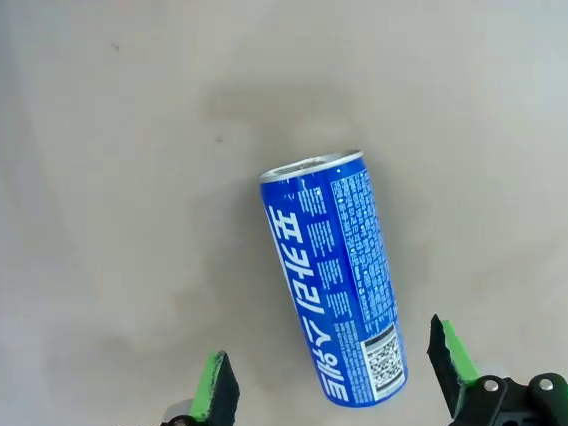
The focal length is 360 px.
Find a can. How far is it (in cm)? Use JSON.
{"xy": [335, 277], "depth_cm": 15.9}
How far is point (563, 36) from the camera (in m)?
0.199
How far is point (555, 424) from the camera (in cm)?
7.5
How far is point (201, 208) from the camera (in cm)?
19.0
